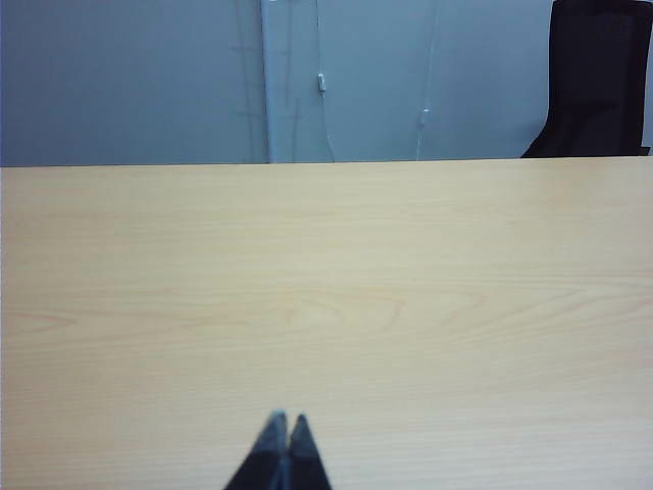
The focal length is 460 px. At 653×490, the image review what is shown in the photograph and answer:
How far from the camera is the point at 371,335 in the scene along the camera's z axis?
0.372 metres

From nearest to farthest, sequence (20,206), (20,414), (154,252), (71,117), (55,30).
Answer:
1. (20,414)
2. (154,252)
3. (20,206)
4. (55,30)
5. (71,117)

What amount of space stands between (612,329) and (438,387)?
0.555 feet

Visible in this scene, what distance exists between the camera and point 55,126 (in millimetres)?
2019

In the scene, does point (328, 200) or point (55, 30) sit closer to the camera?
point (328, 200)

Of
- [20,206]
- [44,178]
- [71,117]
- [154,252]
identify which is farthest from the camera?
[71,117]

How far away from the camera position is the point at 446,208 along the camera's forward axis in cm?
59.5

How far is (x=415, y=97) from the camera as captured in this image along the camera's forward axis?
206.4 cm

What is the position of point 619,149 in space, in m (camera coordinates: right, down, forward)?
(0.868, -0.295, 1.419)

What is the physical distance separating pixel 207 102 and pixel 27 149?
83.6 centimetres

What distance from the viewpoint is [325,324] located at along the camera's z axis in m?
0.384

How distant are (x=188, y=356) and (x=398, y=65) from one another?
6.212 feet

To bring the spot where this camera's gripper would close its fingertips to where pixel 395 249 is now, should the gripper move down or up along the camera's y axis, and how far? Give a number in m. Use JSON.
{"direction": "up", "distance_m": 0.034}

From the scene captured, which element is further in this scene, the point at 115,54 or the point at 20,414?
the point at 115,54

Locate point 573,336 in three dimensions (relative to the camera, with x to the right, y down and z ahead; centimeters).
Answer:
(19.1, 7.2, 37.3)

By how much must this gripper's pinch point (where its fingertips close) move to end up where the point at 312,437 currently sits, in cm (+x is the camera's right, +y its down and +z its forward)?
(-0.5, 8.1, 19.3)

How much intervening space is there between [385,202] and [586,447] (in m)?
0.385

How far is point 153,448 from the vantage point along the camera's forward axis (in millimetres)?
280

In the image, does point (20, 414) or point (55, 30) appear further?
point (55, 30)

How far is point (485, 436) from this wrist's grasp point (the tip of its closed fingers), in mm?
232

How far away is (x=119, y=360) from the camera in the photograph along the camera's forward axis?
0.347 meters

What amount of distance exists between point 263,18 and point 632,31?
4.267 feet

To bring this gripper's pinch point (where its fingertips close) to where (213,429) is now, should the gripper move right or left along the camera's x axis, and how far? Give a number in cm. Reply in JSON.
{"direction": "left", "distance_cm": 6.7}

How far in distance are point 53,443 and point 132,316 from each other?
0.411 feet

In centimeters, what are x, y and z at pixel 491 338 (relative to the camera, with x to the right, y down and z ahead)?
(12.4, 7.3, 36.9)

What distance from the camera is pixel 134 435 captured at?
0.947 feet

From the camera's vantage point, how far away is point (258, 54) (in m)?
1.942
